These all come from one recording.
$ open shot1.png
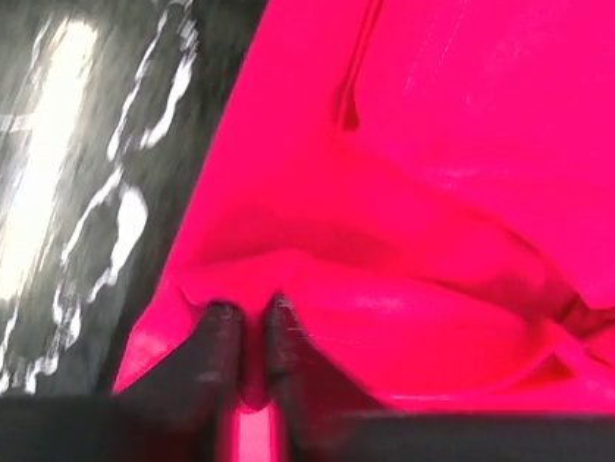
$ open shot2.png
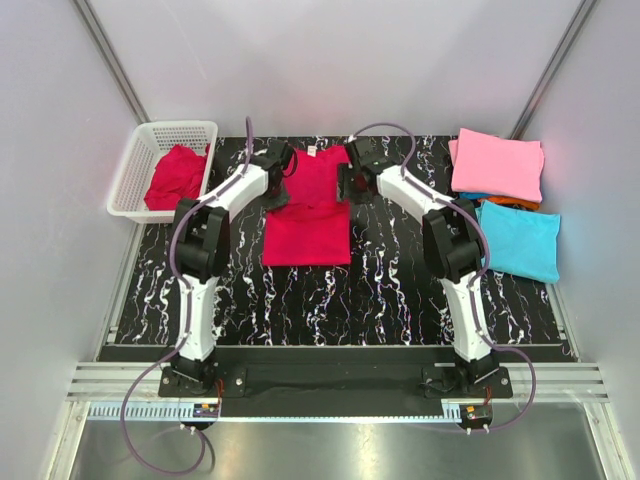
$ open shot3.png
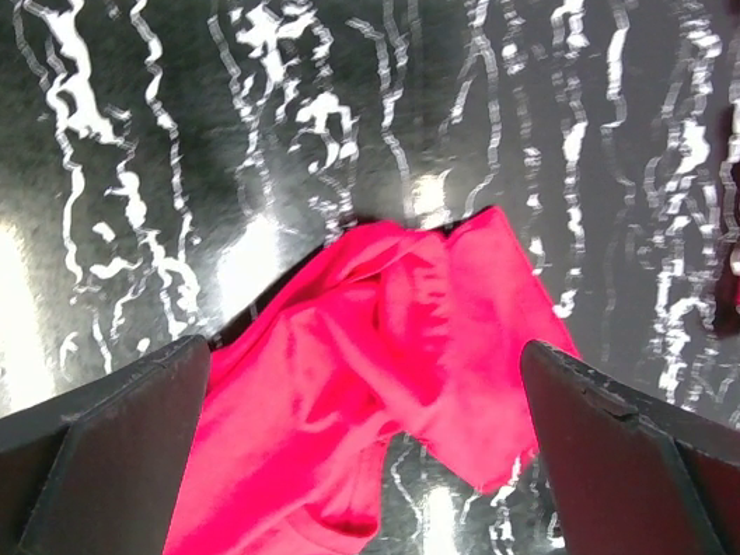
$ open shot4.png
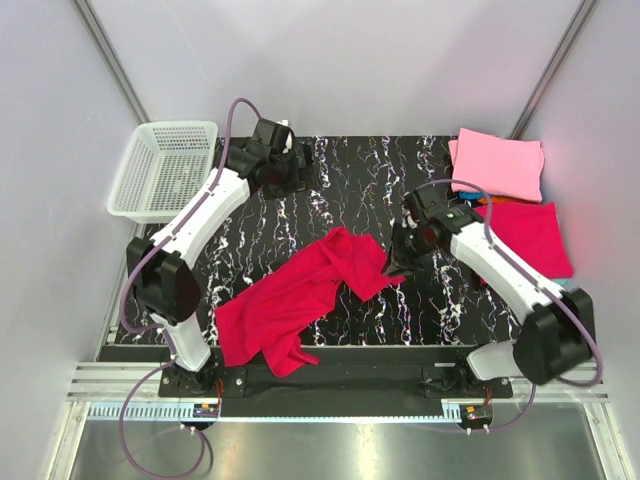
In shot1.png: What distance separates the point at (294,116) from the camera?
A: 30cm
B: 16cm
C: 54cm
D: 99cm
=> B
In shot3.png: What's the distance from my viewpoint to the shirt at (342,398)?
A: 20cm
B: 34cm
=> B
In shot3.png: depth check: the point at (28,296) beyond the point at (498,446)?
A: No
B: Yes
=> A
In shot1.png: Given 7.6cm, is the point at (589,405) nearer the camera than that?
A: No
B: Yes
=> A
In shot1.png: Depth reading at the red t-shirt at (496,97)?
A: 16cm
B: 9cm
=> A
